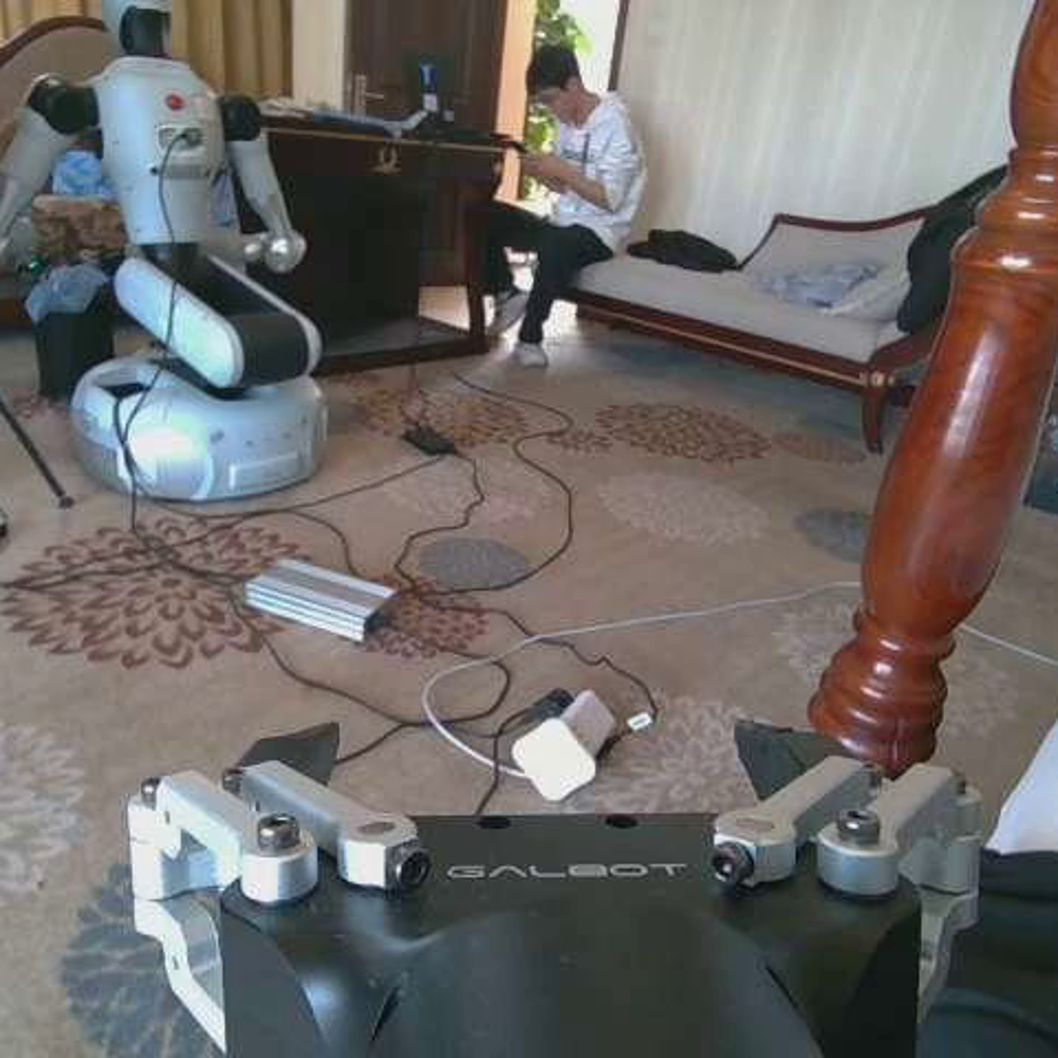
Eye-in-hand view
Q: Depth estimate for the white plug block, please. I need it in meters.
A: 1.22
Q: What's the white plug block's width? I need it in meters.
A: 0.10
